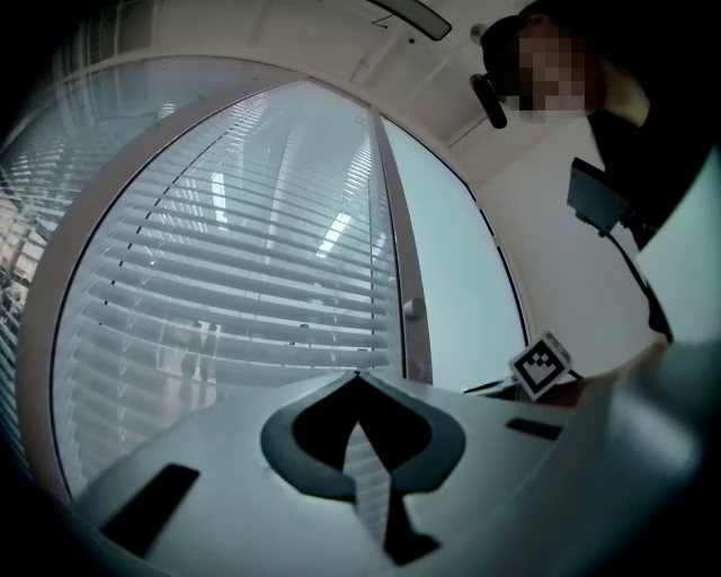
**In this image, which is closer: point x=386, y=141 or point x=492, y=247?**
Point x=386, y=141.

**Quick one: depth of point x=412, y=346?**
20.8 cm.

**Estimate the true distance between point x=241, y=379 and point x=386, y=141.**
72.5 cm.

**distance from camera to point x=454, y=218?**
62.1 cm.

